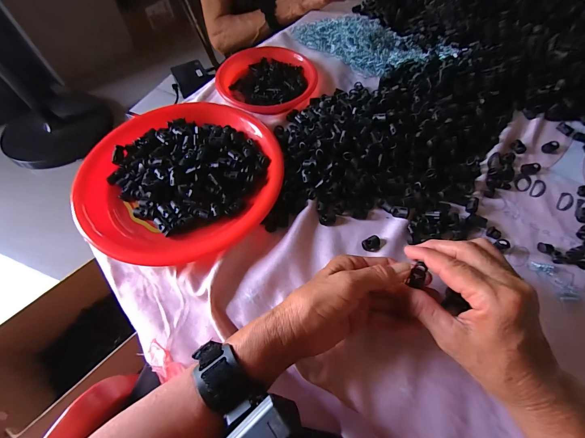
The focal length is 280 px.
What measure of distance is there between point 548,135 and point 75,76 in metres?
1.672

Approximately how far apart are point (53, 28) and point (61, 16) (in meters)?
0.059

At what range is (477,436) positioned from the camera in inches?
9.57

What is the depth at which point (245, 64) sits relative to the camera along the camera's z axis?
50.1 cm

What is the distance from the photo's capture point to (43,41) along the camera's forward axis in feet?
3.663

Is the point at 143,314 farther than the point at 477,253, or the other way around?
the point at 143,314

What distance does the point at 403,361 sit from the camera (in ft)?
0.887

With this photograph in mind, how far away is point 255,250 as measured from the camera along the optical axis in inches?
13.32

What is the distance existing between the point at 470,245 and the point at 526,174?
0.229 metres

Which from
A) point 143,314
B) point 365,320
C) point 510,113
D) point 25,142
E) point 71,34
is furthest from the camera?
point 71,34

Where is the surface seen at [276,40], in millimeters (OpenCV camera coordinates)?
(-32, -350, 556)

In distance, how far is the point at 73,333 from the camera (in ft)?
2.406

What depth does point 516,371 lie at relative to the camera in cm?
20.2

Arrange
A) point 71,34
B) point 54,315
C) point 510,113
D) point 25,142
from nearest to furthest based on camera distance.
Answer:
point 510,113 < point 54,315 < point 25,142 < point 71,34

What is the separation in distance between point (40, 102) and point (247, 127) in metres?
1.067

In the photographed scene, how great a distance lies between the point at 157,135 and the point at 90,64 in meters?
1.299

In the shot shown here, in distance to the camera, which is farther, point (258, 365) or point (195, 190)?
point (195, 190)

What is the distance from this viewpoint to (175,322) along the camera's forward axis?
0.317 meters

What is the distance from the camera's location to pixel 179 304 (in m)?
0.330

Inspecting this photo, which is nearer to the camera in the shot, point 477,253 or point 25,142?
point 477,253

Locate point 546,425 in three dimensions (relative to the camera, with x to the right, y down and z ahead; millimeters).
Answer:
(176, 143, 197)

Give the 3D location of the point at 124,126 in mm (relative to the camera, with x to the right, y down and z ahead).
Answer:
(-238, -131, 405)

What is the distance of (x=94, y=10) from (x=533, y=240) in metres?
1.706
